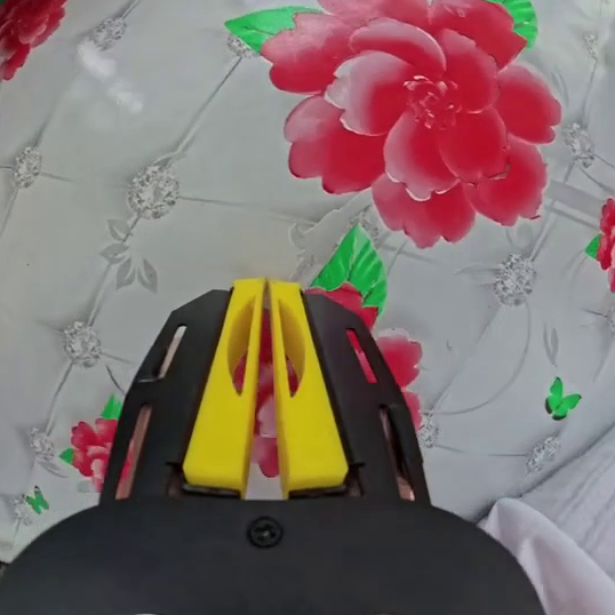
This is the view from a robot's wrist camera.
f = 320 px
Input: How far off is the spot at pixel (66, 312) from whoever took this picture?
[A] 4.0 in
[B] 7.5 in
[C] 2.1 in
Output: B
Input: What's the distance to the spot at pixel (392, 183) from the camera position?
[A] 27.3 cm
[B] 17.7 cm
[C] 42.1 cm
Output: B
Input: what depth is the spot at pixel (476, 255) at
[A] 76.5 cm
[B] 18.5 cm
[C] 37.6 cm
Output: B
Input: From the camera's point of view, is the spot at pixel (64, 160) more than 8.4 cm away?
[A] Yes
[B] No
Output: A
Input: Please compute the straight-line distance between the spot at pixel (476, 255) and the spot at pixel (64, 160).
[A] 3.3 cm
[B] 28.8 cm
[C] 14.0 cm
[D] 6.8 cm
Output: B
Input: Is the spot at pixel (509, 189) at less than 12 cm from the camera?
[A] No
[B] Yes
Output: A
